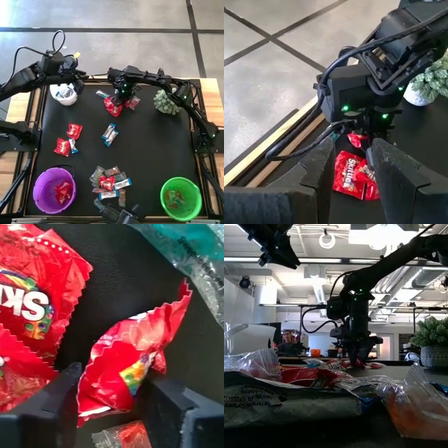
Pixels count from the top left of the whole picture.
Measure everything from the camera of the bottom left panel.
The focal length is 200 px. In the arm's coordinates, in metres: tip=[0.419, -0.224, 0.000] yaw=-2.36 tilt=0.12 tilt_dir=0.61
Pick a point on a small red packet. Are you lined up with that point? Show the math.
Small red packet: pixel (128, 370)
Spot straight below the gripper: (111, 370)
Gap right in the image ≈ 0.007 m
Gap up in the image ≈ 0.016 m
Image right, in the arm's axes = (cos(yaw), sin(yaw)) = (cos(-2.36), sin(-2.36)) = (-0.710, -0.704)
Image up, in the arm's axes = (-sin(yaw), cos(yaw)) = (0.704, -0.710)
Move = gap right · image right + gap up · image up = 0.007 · (-0.710, -0.704) + 0.016 · (0.704, -0.710) = (0.006, -0.016) m
Goal = tip + move = (0.419, -0.224) + (0.006, -0.016) = (0.425, -0.240) m
Length of the move = √(0.006² + (-0.016)²) = 0.017 m
Lined up (within 0.02 m)? 0.017 < 0.02, so yes
